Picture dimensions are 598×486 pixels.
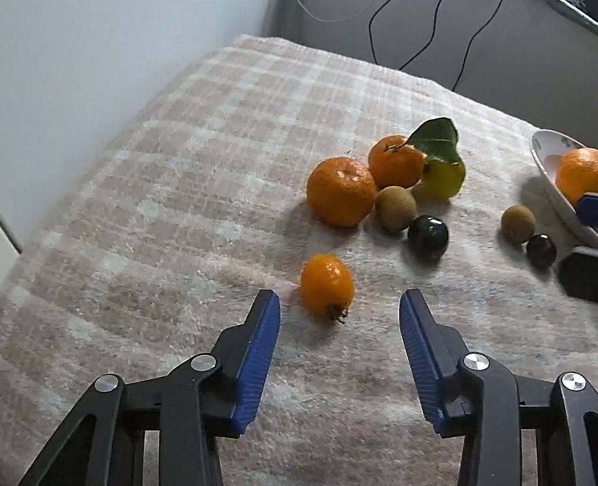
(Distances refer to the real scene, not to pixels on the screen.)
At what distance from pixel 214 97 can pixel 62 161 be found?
0.135 meters

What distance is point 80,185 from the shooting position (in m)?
0.182

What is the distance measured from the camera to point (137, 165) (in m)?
0.198

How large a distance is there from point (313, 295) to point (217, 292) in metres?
0.045

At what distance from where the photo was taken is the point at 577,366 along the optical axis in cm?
14.4

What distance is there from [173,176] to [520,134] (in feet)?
1.211

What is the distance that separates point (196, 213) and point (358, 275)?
9.4 centimetres

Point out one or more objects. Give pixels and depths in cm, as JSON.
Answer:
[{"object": "checked tablecloth", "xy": [215, 154], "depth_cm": 21.3}]

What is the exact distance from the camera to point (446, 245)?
0.591 ft

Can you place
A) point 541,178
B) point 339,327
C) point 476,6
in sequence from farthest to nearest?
point 476,6
point 541,178
point 339,327

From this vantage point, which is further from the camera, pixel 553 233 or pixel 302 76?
pixel 302 76

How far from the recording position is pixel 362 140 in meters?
0.249

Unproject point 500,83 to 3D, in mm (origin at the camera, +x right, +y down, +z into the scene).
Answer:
(405, -322, 542)

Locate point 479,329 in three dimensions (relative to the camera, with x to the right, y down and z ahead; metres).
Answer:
(0.094, 0.048, 0.159)

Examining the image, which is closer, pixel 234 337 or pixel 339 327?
pixel 234 337

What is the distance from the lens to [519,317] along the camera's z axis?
0.540 feet

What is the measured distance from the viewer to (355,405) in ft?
0.426

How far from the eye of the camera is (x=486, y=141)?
0.288m
